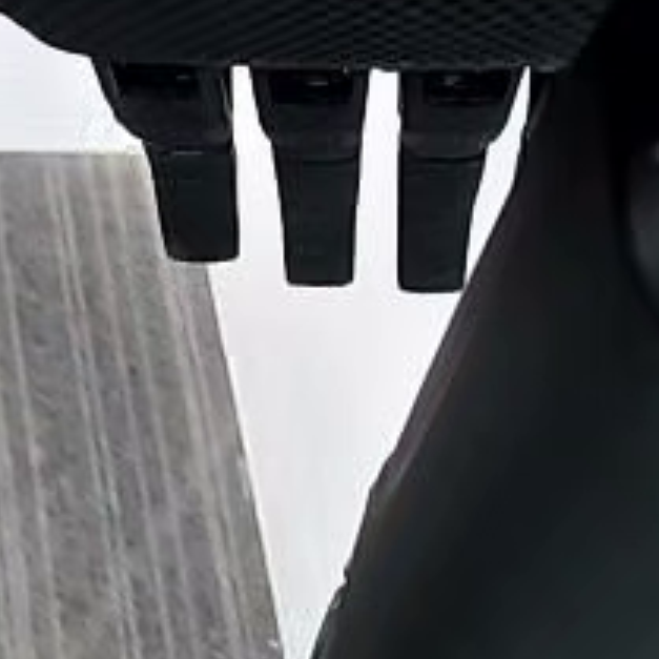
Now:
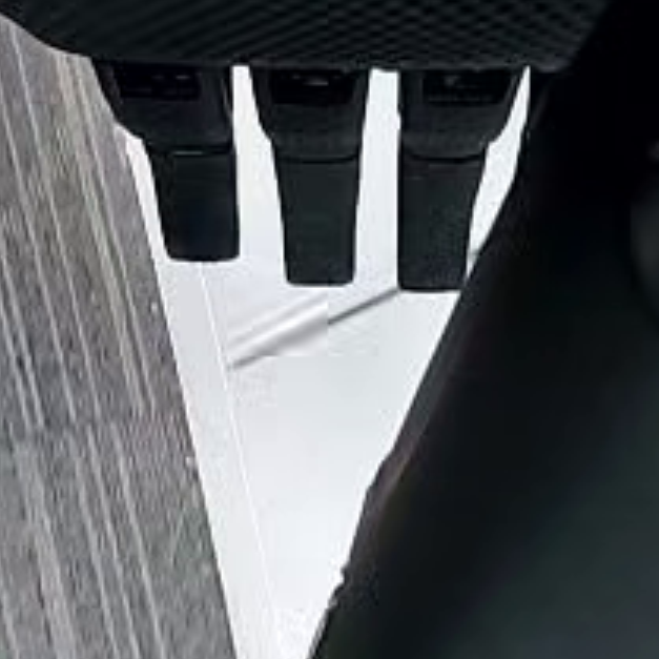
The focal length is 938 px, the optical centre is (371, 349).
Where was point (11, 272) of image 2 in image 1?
[133, 615]
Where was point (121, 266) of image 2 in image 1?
[241, 601]
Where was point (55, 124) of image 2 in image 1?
[181, 460]
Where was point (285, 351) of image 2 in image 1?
out of view
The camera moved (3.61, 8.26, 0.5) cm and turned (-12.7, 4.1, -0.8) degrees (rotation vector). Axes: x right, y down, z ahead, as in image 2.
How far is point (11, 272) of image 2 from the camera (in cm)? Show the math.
Same point in image 1: (133, 615)
Lens distortion: small
Without the rotation = (133, 615) rotated by (12.7, -4.1, 0.8) degrees = (68, 400)
Disparity in y = 400 − 272 = 128 px
Pixels from centre = 400 − 349 = 51 px
Depth = (focal length × move down − pixels from centre × move ahead) ÷ disparity = (938 × 8.26 − 51 × 0.5) ÷ 128 = (7747.88 − 25.5) ÷ 128 = 7722.38 ÷ 128 = 60.3 cm
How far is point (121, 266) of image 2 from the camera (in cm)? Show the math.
Same point in image 1: (241, 601)
Lens distortion: small
Without the rotation = (241, 601) rotated by (12.7, -4.1, 0.8) degrees = (175, 387)
Disparity in y = 387 − 266 = 121 px
Pixels from centre = 387 − 349 = 38 px
Depth = (focal length × move down − pixels from centre × move ahead) ÷ disparity = (938 × 8.26 − 38 × 0.5) ÷ 121 = (7747.88 − 19) ÷ 121 = 7728.88 ÷ 121 = 63.9 cm
